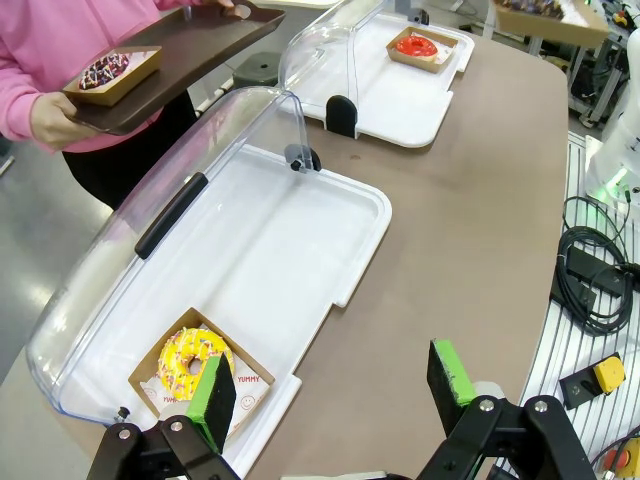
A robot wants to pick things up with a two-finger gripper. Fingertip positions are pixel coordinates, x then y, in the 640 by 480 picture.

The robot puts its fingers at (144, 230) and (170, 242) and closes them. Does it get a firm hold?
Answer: Yes

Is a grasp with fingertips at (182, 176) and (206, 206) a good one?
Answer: Yes

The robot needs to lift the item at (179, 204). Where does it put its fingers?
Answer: [[143, 221], [194, 225]]

